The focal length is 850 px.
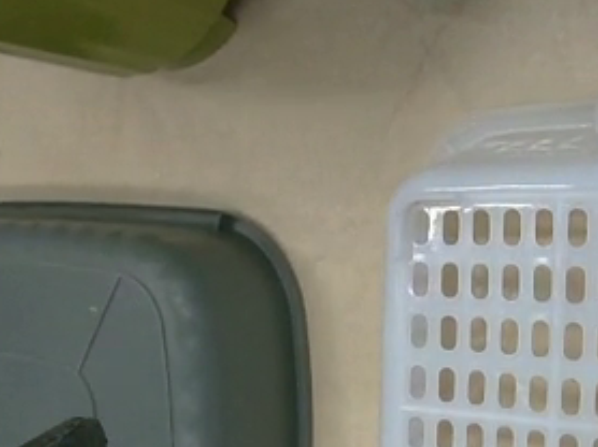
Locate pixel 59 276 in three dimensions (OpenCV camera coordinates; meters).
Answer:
(-0.111, 0.025, 0.401)

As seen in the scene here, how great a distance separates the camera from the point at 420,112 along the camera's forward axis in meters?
0.372

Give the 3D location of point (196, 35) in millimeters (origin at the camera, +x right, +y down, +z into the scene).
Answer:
(-46, -84, 404)

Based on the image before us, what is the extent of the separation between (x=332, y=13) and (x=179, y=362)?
0.172m

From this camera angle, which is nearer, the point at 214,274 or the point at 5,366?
the point at 214,274

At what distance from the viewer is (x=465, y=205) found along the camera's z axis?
248 millimetres

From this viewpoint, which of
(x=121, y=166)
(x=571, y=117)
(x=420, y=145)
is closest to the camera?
(x=571, y=117)

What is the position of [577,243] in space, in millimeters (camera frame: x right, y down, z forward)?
(77, 6, 229)

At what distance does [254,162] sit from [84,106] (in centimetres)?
12.1

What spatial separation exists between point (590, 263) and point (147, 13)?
227 mm

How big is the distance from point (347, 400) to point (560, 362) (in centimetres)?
16.7

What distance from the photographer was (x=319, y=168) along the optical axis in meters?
0.399

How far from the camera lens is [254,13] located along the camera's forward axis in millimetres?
424

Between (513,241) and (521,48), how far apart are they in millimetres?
135

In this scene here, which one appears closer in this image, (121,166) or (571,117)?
(571,117)

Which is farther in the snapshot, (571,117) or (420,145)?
(420,145)

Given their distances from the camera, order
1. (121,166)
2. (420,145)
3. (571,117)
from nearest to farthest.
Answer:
(571,117), (420,145), (121,166)

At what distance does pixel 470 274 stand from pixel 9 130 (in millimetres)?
357

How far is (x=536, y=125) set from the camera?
0.341 metres

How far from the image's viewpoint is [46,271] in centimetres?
40.7

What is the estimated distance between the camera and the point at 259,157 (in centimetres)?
41.8

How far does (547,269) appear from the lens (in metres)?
0.234

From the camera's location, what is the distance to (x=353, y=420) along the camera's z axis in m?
0.380
